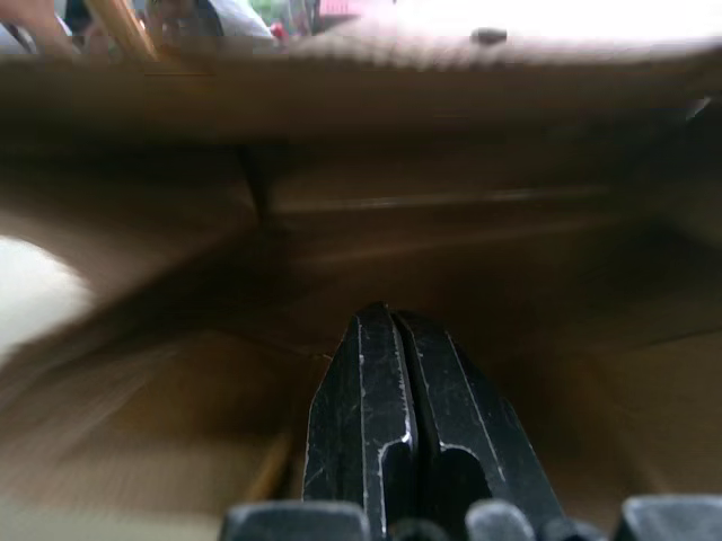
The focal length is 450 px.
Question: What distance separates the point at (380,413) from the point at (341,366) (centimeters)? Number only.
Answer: 1

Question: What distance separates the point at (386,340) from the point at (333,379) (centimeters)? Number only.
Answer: 1

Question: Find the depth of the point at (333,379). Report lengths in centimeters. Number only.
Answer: 7

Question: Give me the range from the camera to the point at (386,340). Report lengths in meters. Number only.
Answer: 0.07

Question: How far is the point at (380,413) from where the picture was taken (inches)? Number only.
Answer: 2

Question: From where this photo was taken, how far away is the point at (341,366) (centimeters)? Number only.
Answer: 7

